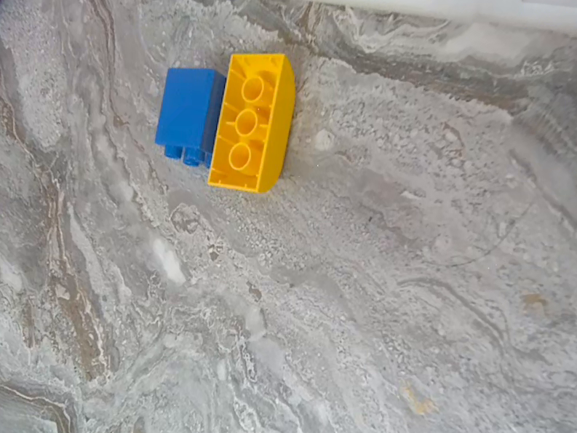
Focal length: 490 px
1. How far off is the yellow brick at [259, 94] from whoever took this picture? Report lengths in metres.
0.256 meters
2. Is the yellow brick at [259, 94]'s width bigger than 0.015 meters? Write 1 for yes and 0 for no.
1
